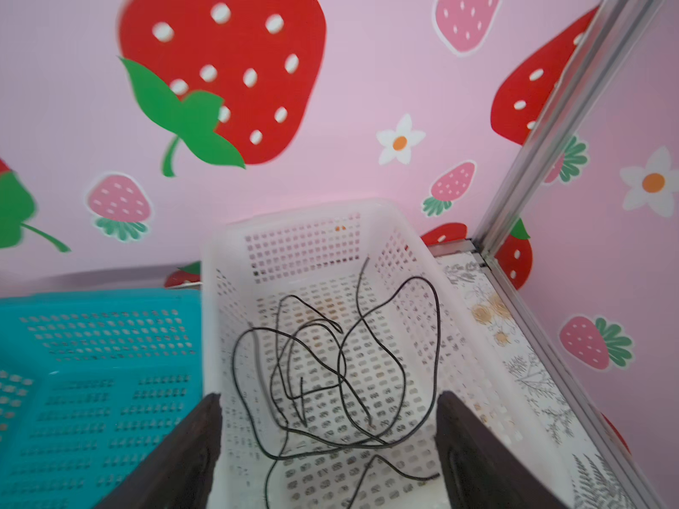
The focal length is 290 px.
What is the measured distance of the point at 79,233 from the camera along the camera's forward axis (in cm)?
34.3

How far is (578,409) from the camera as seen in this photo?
0.37m

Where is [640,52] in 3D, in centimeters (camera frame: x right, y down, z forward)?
(30.3, -19.1, 29.4)

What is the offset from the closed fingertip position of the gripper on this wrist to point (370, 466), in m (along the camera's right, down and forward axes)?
(0.036, 0.158, 0.207)

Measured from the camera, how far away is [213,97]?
273 mm

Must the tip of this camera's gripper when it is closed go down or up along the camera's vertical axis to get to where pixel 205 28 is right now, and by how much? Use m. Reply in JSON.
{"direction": "up", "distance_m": 0.228}

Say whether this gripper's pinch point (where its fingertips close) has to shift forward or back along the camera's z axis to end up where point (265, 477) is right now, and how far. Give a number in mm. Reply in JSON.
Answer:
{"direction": "forward", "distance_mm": 183}

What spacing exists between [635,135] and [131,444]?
62.0cm

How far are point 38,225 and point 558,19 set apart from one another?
24.11 inches

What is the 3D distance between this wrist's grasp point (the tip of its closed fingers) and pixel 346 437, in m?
0.26

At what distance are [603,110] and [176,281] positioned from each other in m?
0.60

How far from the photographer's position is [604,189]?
0.34 m

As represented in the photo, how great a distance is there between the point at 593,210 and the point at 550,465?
28.4 cm

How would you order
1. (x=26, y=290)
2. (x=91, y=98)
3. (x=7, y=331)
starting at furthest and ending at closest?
(x=26, y=290)
(x=7, y=331)
(x=91, y=98)

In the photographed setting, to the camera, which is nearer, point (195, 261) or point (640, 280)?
point (640, 280)

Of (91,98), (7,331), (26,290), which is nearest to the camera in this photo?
(91,98)

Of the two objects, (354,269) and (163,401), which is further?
(354,269)

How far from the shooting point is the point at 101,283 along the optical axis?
40.6 centimetres

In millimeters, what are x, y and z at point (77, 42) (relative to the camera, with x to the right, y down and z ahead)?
(-213, -162, 221)

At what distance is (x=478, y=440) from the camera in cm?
7.2

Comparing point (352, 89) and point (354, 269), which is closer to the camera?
point (352, 89)

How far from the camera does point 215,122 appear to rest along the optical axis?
0.29 m

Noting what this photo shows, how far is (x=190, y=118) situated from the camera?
282 mm

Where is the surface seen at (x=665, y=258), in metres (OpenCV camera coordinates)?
(0.329, 0.003, 0.301)

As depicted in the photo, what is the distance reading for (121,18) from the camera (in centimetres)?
21.7

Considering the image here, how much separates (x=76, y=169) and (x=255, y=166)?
18.4 cm

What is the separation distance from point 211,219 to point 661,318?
52.1 cm
